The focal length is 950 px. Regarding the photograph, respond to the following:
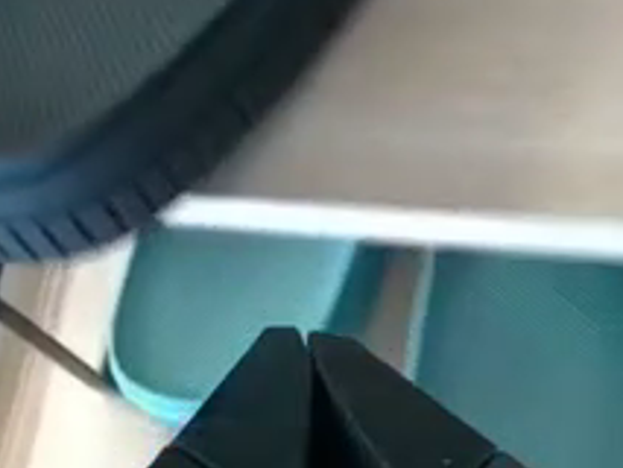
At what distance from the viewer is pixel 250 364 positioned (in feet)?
0.310

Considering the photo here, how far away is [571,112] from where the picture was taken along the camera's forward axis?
158 mm

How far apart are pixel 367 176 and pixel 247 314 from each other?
0.493 feet

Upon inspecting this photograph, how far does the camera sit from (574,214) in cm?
14.9

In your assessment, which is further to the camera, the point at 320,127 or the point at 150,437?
the point at 150,437

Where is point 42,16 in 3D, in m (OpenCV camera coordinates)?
(-0.048, -0.039, 0.164)

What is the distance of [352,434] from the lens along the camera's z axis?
8.2 centimetres

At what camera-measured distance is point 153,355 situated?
0.299 metres

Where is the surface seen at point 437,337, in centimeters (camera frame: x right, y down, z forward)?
(3.6, 3.0, 28.2)

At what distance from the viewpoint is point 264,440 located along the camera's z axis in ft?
0.251

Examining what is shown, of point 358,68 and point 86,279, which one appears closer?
point 358,68

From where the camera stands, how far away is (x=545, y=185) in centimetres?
15.3

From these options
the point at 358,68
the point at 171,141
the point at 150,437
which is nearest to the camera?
the point at 171,141

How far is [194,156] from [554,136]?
0.058 m

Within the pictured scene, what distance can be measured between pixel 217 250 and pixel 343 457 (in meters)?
0.239

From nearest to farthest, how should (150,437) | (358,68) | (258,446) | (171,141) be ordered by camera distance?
(258,446)
(171,141)
(358,68)
(150,437)

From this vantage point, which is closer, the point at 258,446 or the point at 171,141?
the point at 258,446

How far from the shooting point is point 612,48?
161 millimetres

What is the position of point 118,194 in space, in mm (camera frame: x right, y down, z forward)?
(-31, -6, 148)

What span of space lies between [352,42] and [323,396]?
0.100 metres

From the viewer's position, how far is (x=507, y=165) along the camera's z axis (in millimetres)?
156

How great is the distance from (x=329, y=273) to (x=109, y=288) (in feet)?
0.294
